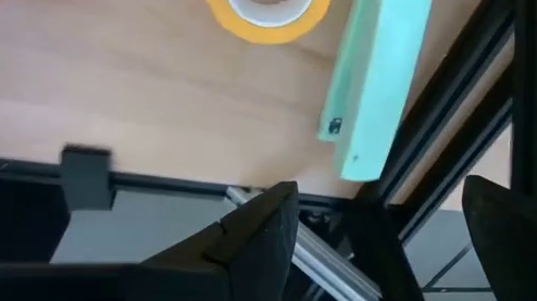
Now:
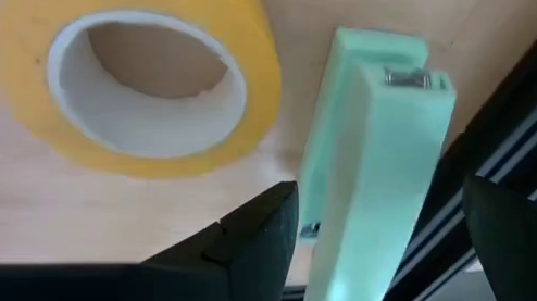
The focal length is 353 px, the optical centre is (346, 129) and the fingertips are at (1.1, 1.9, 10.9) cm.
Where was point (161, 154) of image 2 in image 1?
[263, 22]
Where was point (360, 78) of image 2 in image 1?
out of view
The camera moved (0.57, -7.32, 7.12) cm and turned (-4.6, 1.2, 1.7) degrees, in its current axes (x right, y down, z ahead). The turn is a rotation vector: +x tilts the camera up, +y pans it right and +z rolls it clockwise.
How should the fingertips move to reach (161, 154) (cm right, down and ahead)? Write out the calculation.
Match in image 1: (263, 22)
Lens distortion: small
Without the rotation = (263, 22) rotated by (4.6, -1.2, -1.7) degrees = (249, -8)
Disparity in y = -8 - 154 = -162 px
Pixels from centre = -8 - 129 = -137 px
Depth = (focal length · move down - pixels from centre · move ahead) / disparity = (353 · (-7.32) - (-137) · 7.12) / (-162) = (-2583.96 - (-975.44)) / (-162) = -1608.52 / (-162) = 9.9 cm
Right of the camera = (x - centre x) · depth / focal length = (161 - 346) · 9.9 / 353 = -5.2 cm
Down from the camera = (y - centre y) · depth / focal length = (154 - 129) · 9.9 / 353 = 0.7 cm
Offset = (right, down, depth) - fingertips = (-5.2, 0.7, 9.9) - (1.1, 1.9, 10.9) = (-6.3, -1.2, -1.0) cm
Between the fingers? no
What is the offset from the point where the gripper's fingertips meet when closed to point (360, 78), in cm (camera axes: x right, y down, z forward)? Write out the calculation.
Match in image 1: out of view, so can't triangulate
Estimated depth ≈ 9.9 cm
Right of the camera = (x - centre x) · depth / focal length = (360 - 346) · 9.9 / 353 = 0.4 cm
Down from the camera = (y - centre y) · depth / focal length = (78 - 129) · 9.9 / 353 = -1.4 cm
Offset = (right, down, depth) - fingertips = (0.4, -1.4, 9.9) - (1.1, 1.9, 10.9) = (-0.7, -3.3, -1.0) cm
Between the fingers? no
